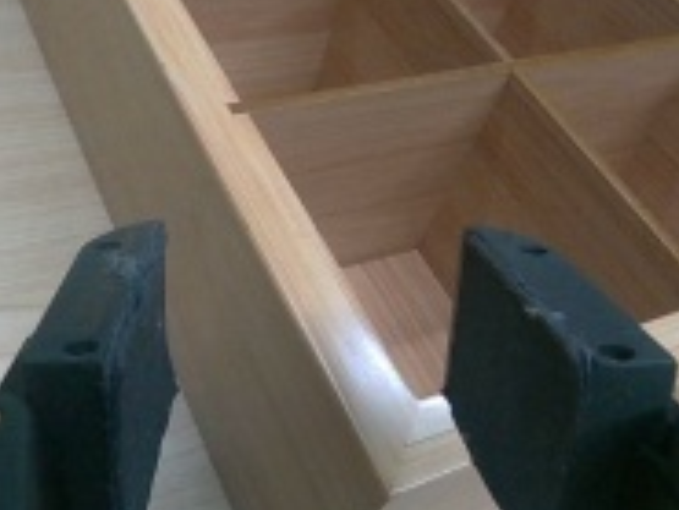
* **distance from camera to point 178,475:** 18.2 centimeters
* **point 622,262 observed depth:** 17.2 centimeters
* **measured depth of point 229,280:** 15.0 centimeters
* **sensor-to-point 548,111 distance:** 18.2 centimeters
